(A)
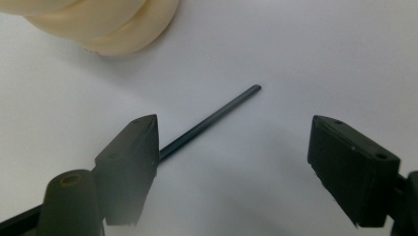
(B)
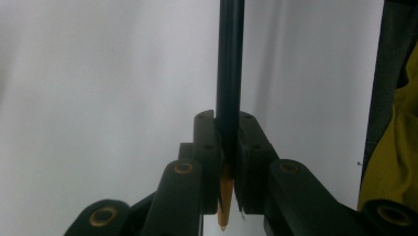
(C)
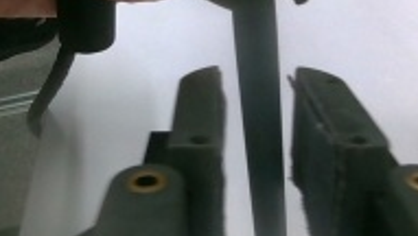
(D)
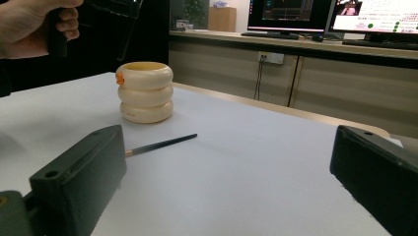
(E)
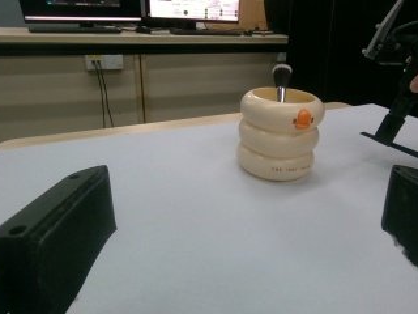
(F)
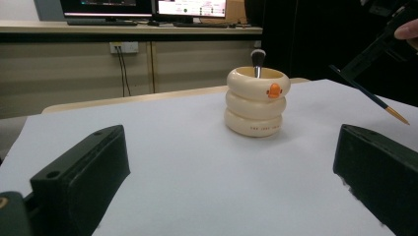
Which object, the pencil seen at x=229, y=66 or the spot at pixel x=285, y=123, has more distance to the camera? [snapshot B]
The spot at pixel x=285, y=123
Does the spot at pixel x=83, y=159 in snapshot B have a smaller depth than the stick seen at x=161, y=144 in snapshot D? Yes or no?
Yes
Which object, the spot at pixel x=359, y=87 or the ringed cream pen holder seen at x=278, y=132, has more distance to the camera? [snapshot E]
The spot at pixel x=359, y=87
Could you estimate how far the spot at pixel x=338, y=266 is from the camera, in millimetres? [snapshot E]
Around 230 mm
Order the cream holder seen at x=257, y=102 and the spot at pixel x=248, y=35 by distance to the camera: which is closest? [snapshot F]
The cream holder seen at x=257, y=102
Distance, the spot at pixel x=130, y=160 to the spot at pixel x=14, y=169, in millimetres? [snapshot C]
Around 1139 mm
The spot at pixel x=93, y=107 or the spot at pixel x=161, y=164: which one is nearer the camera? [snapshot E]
The spot at pixel x=161, y=164
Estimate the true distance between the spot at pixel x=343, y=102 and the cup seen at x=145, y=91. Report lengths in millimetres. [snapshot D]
Around 1425 mm
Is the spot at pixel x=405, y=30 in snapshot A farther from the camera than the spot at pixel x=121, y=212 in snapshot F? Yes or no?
No
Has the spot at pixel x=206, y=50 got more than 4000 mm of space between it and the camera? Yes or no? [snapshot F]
No
